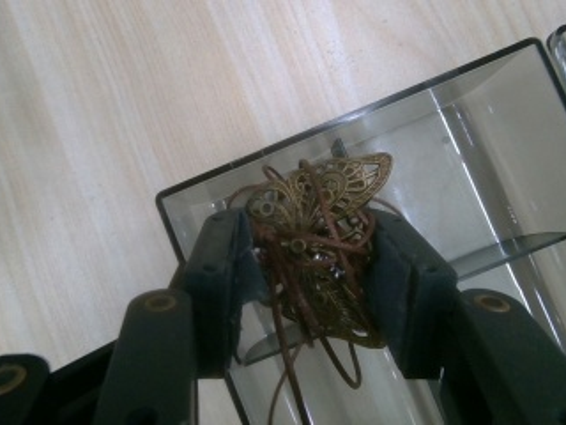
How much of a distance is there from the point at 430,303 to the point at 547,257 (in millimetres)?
119

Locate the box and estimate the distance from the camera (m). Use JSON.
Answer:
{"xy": [501, 160], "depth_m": 0.156}

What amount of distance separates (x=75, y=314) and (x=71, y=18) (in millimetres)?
127

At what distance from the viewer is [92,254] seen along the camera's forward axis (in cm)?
16.0

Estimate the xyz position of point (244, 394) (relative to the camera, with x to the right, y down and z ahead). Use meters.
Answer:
(-0.016, 0.075, 0.157)

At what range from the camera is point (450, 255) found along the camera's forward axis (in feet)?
0.514

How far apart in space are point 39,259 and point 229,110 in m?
0.103

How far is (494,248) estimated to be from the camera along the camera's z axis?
156 mm

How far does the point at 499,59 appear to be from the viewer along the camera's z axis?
118 millimetres

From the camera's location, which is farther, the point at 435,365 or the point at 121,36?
the point at 121,36

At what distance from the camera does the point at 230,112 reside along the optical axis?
15.9cm

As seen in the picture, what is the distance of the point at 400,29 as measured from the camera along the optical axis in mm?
158

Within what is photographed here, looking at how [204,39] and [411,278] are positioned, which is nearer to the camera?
[411,278]

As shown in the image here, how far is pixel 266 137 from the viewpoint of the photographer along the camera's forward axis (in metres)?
0.159

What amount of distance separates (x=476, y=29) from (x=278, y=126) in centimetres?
8.9

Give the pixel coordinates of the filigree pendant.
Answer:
(326, 200)

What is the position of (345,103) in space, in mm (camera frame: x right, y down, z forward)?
(26, -45, 158)

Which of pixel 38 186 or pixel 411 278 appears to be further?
pixel 38 186

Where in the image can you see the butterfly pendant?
(324, 232)

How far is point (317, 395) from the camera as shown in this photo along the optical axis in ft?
0.513
